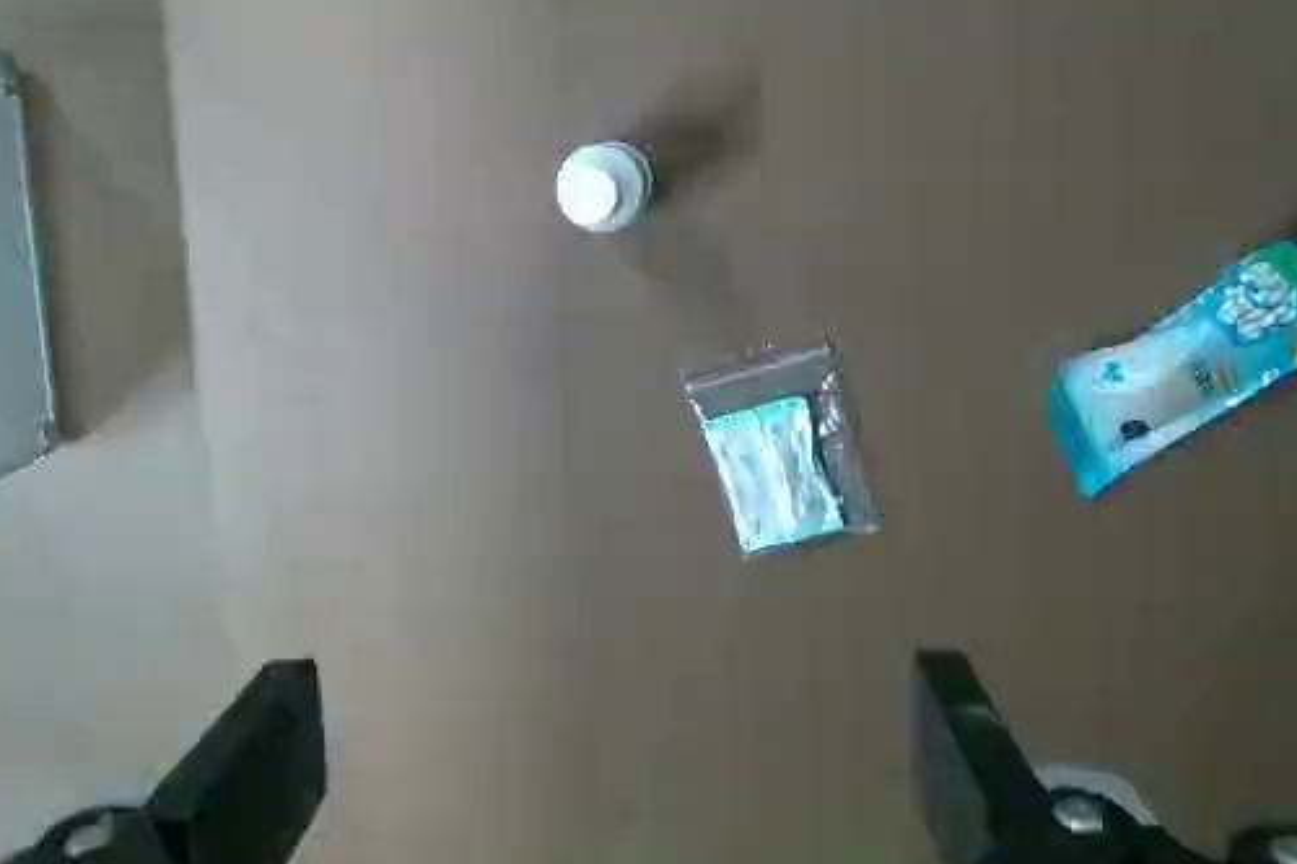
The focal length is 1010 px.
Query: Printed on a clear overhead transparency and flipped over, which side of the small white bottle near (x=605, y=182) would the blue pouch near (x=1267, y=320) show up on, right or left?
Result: left
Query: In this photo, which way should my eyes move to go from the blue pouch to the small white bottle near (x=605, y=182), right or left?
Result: left
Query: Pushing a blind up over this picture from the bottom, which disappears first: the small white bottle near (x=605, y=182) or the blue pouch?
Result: the blue pouch
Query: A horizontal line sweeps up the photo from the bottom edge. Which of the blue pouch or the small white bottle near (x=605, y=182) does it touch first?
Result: the blue pouch
